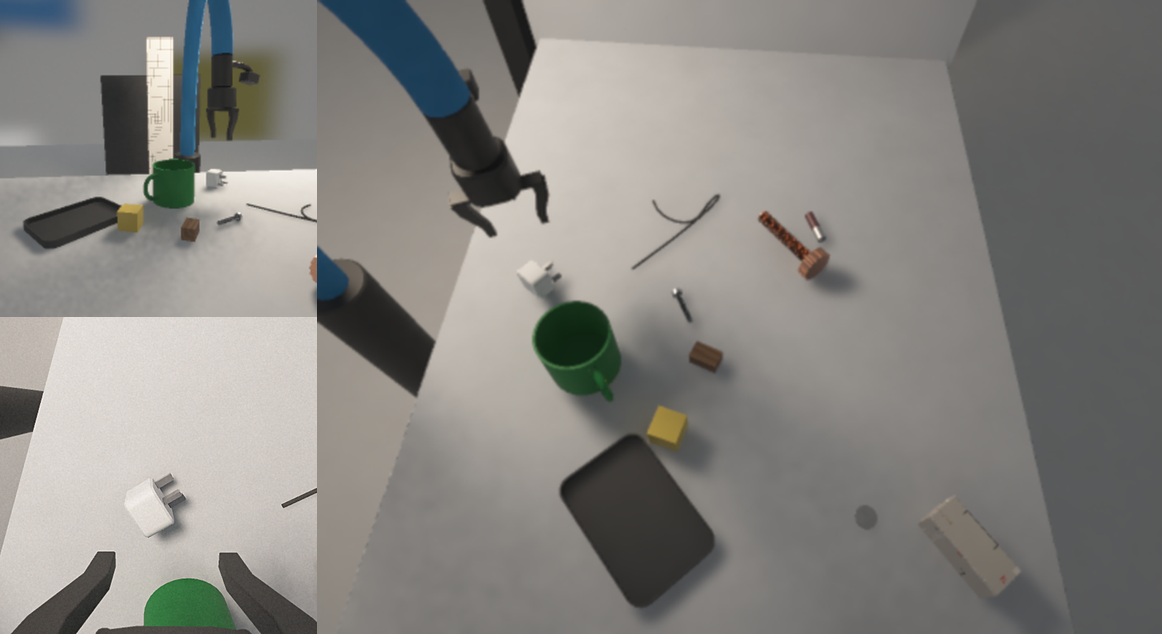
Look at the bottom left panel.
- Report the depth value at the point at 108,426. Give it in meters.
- I'd estimate 0.240 m.
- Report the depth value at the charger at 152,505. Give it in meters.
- I'd estimate 0.218 m.
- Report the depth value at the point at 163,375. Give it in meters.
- I'd estimate 0.231 m.
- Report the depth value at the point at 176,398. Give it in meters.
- I'd estimate 0.236 m.
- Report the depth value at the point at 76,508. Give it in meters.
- I'd estimate 0.258 m.
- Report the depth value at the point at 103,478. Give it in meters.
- I'd estimate 0.252 m.
